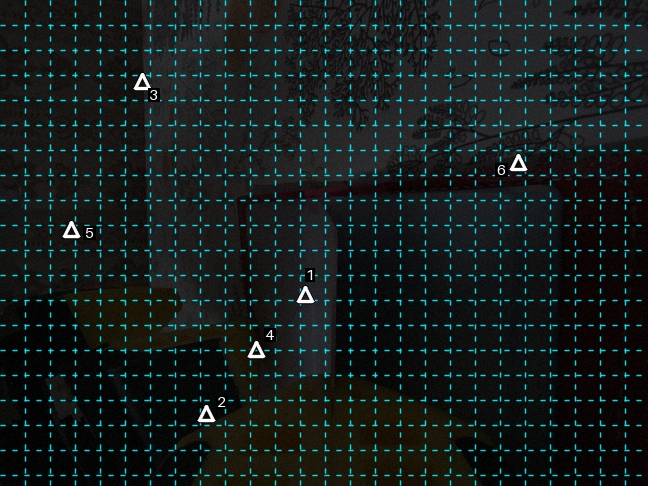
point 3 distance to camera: 56.3 centimeters
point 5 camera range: 53.2 centimeters
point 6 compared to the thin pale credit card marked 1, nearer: point 6
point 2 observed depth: 13.9 centimeters
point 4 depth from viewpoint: 17.3 centimeters
